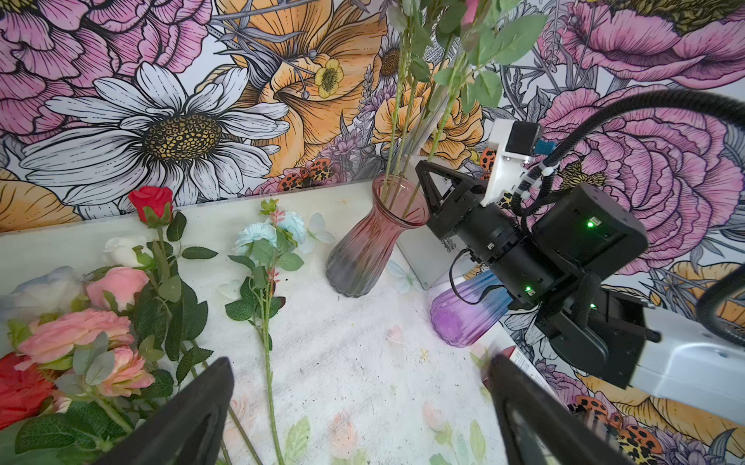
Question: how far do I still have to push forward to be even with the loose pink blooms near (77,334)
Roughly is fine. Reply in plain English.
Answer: Only counting the approach direction, the loose pink blooms near (77,334) are forward of the fingertip plane by 111mm.

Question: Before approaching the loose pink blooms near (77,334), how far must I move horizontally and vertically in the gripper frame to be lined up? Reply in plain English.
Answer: The in-plane displacement from the gripper axis to the loose pink blooms near (77,334) amounts to 268mm to the left and 107mm down.

